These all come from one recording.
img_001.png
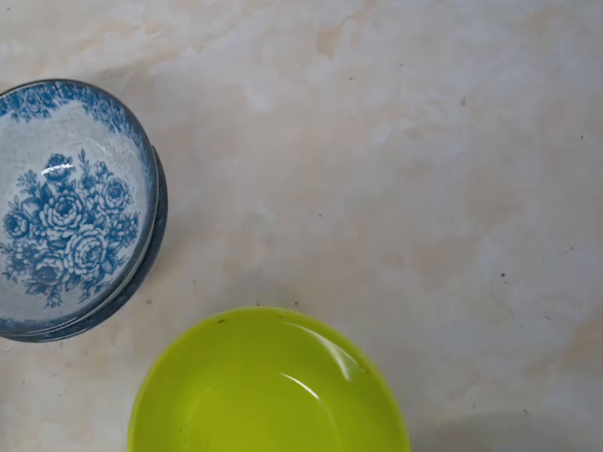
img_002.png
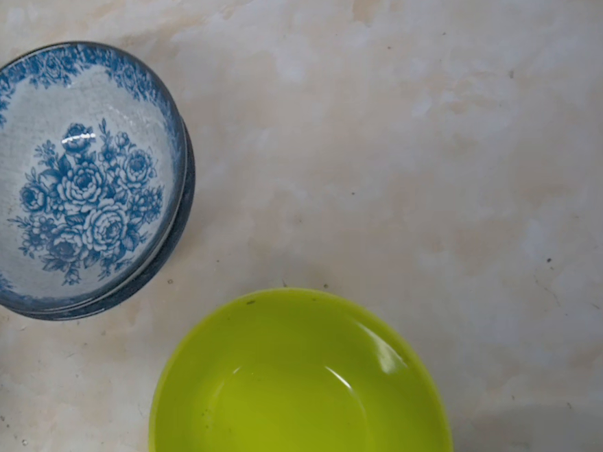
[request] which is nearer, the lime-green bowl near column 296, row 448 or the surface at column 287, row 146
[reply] lime-green bowl near column 296, row 448
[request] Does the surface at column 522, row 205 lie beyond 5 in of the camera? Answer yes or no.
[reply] Yes.
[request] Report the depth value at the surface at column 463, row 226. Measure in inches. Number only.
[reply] 10.2
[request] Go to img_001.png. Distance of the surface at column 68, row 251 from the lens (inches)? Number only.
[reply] 8.6
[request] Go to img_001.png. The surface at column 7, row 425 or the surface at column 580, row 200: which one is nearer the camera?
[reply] surface at column 7, row 425
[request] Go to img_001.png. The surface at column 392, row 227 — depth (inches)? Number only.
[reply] 10.5
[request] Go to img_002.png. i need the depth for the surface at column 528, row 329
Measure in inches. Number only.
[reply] 9.8
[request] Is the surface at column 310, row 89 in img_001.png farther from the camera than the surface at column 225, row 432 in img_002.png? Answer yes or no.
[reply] Yes.
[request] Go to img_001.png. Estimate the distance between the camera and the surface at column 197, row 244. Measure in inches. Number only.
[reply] 10.0
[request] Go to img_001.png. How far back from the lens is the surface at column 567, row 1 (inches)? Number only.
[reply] 12.4
